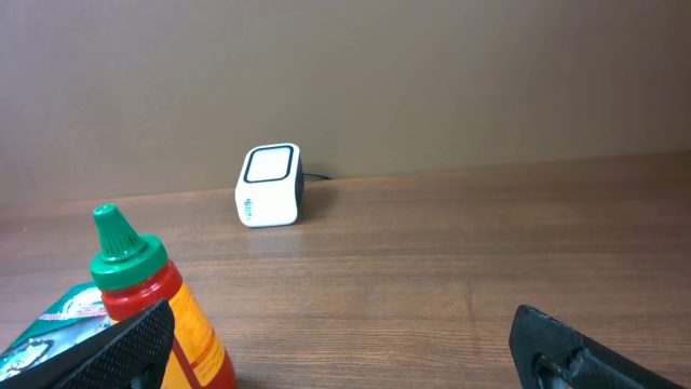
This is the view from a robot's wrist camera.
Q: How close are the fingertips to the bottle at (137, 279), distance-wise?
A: 17 cm.
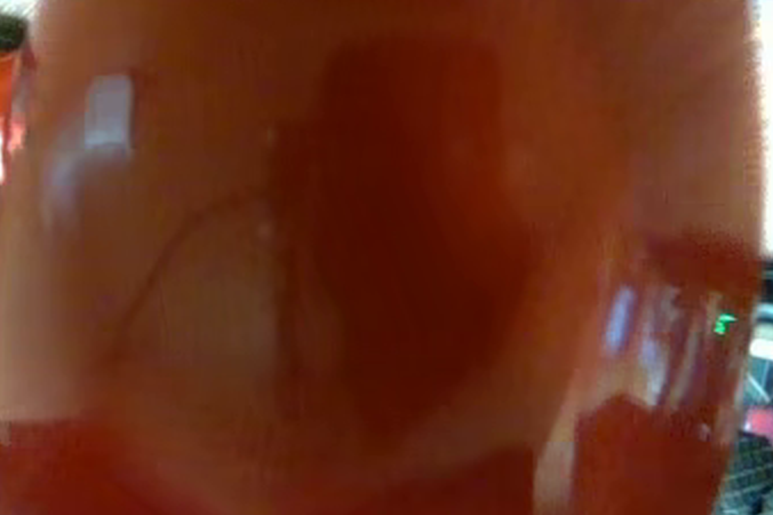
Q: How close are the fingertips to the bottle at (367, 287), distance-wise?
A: 5 cm.
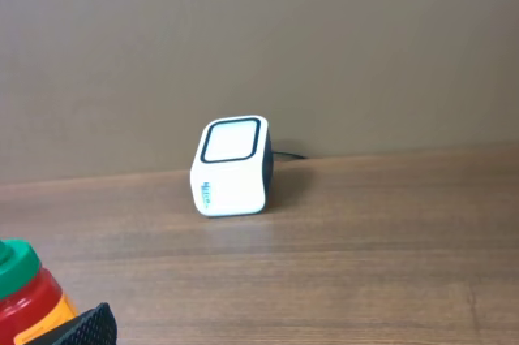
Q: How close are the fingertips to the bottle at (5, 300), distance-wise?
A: 18 cm.
